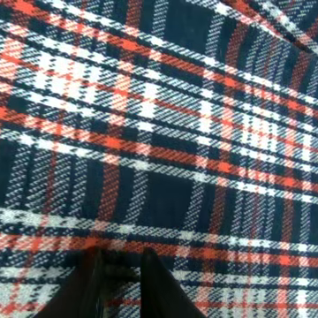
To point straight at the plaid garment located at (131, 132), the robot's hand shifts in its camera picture up.
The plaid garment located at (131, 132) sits 4 cm from the camera.
